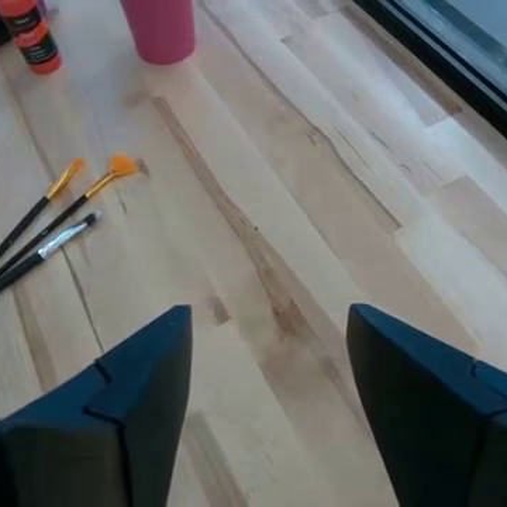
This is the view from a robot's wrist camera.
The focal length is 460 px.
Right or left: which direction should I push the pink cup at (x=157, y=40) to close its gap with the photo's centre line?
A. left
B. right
B.
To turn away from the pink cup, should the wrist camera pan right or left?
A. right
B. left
A.
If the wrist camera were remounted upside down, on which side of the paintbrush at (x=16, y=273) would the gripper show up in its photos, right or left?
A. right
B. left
B.
